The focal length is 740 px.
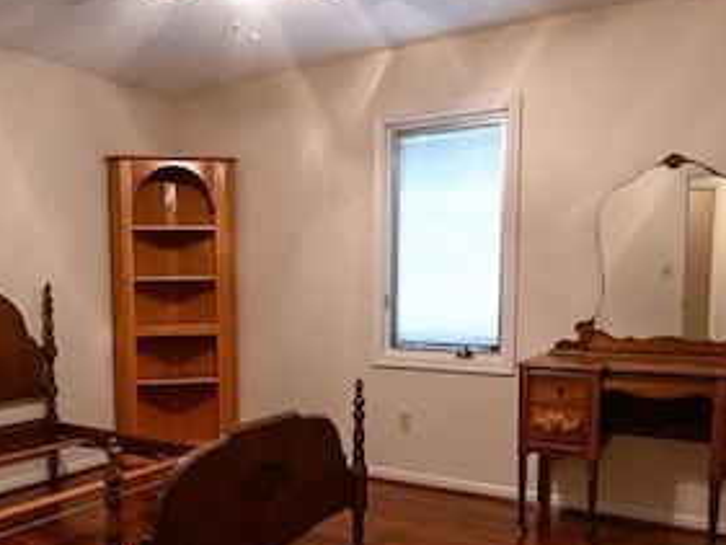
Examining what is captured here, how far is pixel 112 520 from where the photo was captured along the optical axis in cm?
200

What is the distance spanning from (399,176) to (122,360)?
2.09 meters

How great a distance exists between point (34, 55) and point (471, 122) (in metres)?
2.56

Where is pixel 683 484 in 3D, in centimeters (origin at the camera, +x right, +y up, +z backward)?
(159, -106, -364)

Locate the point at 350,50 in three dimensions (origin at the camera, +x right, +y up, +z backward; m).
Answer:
(-0.09, 1.27, -4.52)

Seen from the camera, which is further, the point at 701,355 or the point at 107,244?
the point at 107,244

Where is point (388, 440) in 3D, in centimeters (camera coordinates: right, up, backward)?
(15, -106, -450)

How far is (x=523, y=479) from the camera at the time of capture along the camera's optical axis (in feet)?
11.8

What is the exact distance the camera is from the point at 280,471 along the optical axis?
2681 mm

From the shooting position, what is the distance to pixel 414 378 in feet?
14.5

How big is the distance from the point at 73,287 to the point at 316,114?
73.9 inches

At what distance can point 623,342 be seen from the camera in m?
3.79

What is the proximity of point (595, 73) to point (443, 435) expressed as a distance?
210 cm

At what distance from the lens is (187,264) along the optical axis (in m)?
4.96

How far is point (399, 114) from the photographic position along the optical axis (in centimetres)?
448

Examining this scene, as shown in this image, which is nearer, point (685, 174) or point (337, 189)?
point (685, 174)

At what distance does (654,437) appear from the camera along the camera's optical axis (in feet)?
12.0

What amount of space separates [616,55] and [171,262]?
294 cm

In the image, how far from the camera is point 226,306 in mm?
4793

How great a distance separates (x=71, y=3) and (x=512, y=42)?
88.8 inches
